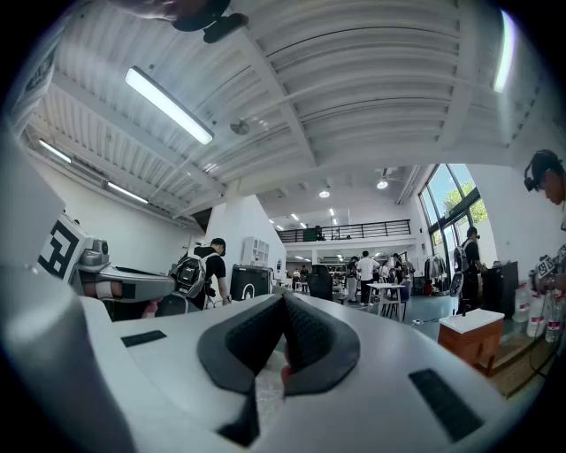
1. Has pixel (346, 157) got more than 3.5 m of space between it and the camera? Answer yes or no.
No
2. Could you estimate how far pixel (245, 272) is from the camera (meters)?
2.01 m
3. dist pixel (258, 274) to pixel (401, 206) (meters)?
7.74 m
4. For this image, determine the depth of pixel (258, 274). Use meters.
1.99 m
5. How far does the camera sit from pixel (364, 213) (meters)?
6.59 m
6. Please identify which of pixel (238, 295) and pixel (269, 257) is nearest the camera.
Pixel (238, 295)
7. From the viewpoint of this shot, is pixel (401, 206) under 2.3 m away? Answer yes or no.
No
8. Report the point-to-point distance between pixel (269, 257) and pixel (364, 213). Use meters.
5.59 m
